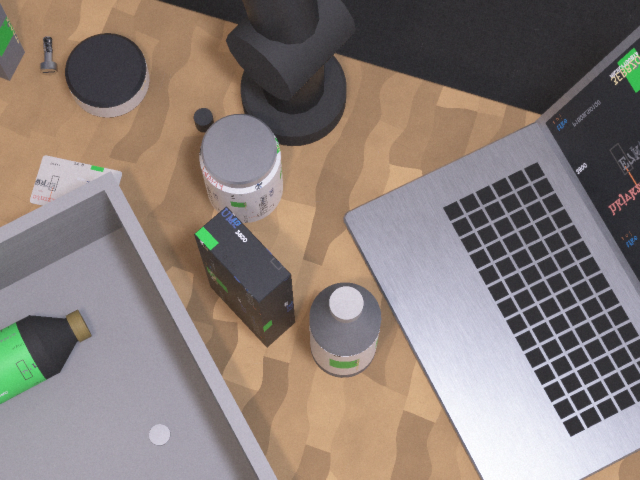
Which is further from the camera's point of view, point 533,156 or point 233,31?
point 533,156

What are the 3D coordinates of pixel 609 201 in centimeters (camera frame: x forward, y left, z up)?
(132.0, -29.2, 3.9)

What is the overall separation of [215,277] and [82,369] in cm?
17.5

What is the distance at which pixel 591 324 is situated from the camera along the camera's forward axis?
1.309 metres

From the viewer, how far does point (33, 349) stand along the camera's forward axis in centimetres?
124.8

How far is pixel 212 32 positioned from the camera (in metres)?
1.416

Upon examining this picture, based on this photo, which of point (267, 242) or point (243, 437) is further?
point (267, 242)

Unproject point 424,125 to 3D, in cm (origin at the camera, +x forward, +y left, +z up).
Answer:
(138.4, -11.0, 12.1)

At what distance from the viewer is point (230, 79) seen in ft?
4.593

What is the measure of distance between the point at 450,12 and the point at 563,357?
937 mm

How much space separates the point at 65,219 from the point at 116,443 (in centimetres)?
22.5

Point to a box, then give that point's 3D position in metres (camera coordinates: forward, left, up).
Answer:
(247, 276), at (1.146, 0.063, -0.032)

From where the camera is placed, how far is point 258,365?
1309 millimetres

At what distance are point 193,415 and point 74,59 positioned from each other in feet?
1.287

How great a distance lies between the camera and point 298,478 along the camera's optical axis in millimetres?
1277

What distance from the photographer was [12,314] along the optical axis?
1322mm

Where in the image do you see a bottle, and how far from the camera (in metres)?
(37, 350), 1.248 metres

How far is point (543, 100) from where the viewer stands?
205.8 cm

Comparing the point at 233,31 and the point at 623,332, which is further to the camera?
the point at 623,332
